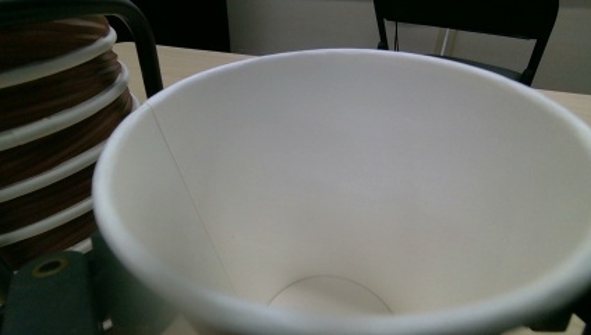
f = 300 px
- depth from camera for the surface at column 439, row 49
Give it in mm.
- roughly 1305 mm
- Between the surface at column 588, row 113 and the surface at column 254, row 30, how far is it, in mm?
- roughly 1581 mm
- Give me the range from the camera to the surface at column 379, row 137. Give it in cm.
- roughly 10.0 cm
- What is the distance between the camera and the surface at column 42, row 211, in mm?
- roughly 88 mm
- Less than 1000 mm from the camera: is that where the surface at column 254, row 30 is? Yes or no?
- no
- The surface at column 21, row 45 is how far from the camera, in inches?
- roughly 2.9 in
